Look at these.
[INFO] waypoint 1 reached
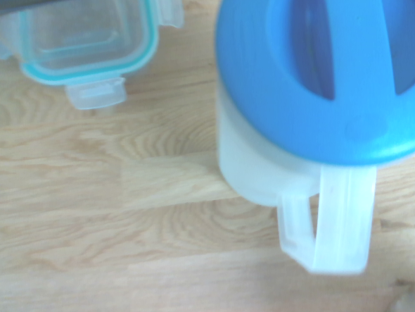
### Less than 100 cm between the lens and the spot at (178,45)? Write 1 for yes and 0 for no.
1

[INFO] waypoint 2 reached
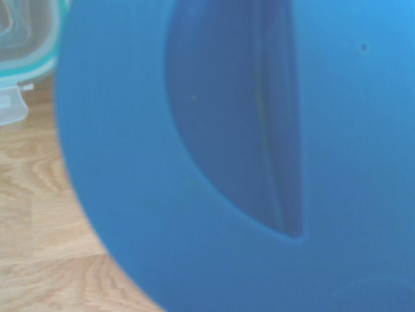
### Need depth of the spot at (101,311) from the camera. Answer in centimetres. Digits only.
31.5

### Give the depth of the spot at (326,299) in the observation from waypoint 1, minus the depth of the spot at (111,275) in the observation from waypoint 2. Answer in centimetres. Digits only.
8.5

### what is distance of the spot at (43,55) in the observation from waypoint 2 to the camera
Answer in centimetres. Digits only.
27.4

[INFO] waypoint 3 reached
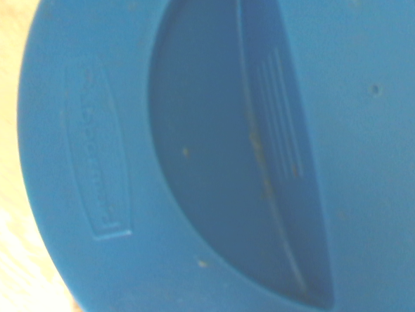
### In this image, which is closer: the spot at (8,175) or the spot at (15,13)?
spot at (15,13)

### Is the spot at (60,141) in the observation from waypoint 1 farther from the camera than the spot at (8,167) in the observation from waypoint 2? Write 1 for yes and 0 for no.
1

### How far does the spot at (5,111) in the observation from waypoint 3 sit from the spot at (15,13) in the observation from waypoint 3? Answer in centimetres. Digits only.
8.0

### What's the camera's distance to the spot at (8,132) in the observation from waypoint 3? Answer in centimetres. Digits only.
33.9

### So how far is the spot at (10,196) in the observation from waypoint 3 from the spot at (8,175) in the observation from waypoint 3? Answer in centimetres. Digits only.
2.1

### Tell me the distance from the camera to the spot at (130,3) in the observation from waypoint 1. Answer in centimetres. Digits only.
39.9

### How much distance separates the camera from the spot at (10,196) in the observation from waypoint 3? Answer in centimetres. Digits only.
37.5

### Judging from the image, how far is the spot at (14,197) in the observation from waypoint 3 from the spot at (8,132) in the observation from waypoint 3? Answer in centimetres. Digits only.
6.8

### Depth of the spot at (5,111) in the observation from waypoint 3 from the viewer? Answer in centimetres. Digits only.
32.6

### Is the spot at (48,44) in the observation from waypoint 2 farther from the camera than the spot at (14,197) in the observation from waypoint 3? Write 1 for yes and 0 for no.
0

